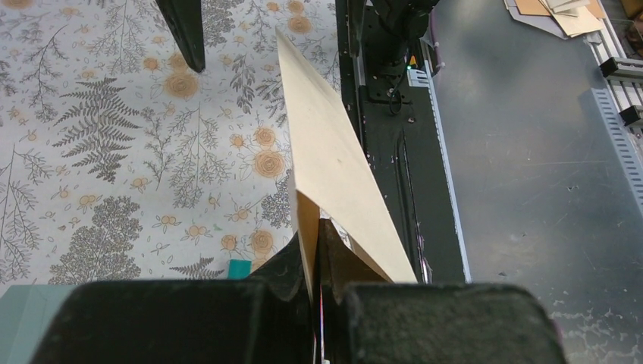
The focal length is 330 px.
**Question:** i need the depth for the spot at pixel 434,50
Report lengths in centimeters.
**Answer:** Estimated at 56.8 cm.

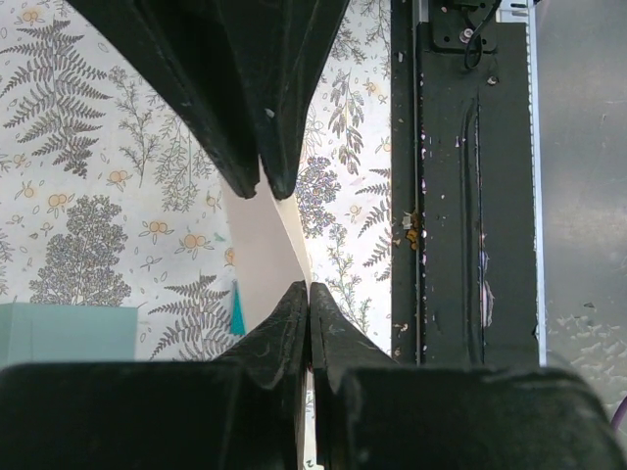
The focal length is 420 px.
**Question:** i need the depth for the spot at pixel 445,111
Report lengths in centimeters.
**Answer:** Estimated at 43.8 cm.

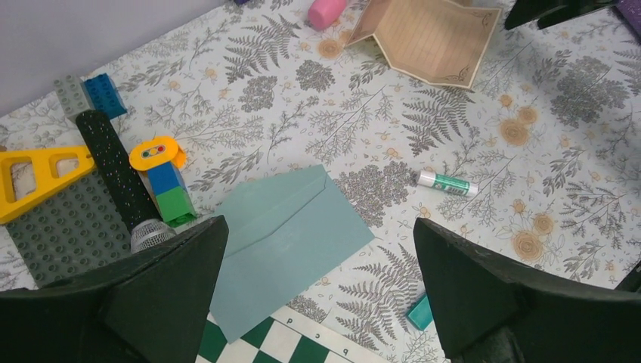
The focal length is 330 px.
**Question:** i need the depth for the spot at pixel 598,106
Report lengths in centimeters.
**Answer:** Estimated at 51.3 cm.

